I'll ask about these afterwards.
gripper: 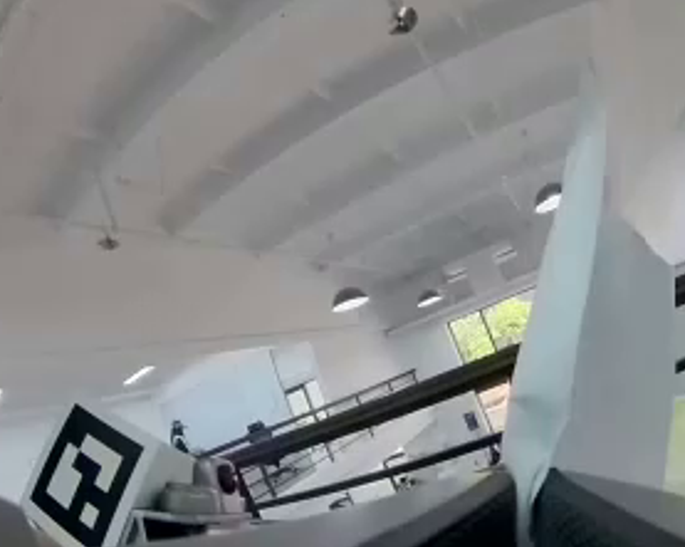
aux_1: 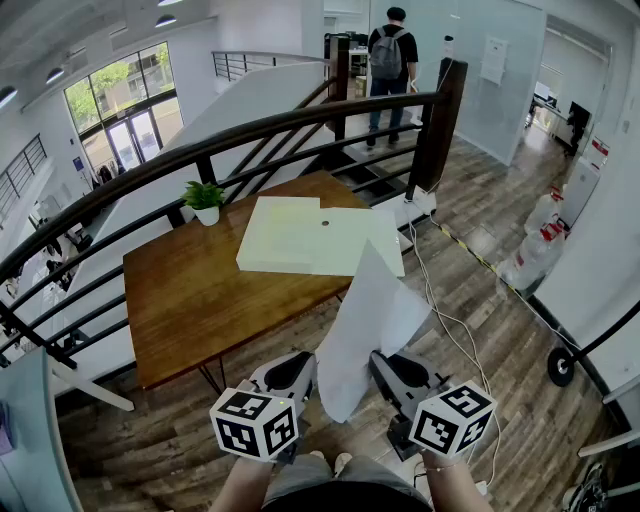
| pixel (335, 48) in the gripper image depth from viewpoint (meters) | 3.06 |
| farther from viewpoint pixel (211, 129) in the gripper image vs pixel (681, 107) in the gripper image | pixel (211, 129) in the gripper image |
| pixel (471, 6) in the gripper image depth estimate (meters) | 2.79 |
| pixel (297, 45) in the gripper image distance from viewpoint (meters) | 2.96 |
